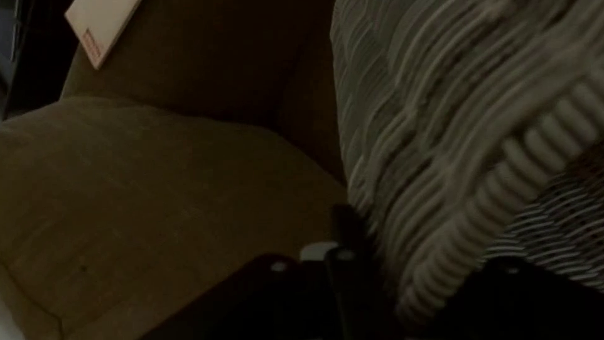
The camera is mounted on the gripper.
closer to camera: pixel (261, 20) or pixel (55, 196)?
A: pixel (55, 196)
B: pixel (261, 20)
A: pixel (55, 196)

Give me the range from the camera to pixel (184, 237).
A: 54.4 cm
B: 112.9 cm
A: 54.4 cm

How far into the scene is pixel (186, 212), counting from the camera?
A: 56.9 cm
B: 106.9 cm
A: 56.9 cm

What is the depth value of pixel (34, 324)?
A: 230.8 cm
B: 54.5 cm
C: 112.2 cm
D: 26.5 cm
B: 54.5 cm

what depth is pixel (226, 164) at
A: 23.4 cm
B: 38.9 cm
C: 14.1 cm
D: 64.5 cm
D: 64.5 cm

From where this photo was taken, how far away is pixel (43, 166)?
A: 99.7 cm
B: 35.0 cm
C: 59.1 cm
C: 59.1 cm

